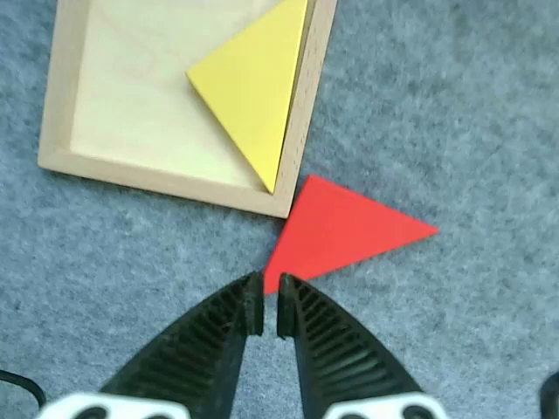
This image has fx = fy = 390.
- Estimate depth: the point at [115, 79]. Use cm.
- 18.8 cm
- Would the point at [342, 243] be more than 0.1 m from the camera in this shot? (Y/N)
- Y
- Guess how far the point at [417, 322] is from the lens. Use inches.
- 8.1 in
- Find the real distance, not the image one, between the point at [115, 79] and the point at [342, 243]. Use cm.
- 13.4 cm
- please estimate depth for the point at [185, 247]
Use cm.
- 20.2 cm
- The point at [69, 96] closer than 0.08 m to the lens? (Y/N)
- N
